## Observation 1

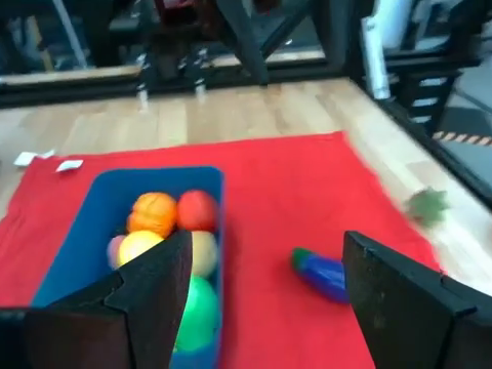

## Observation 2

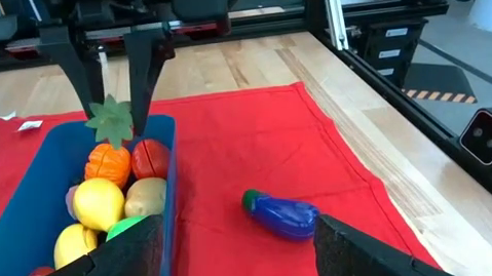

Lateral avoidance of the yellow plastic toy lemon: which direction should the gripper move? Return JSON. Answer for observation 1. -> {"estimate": "right"}
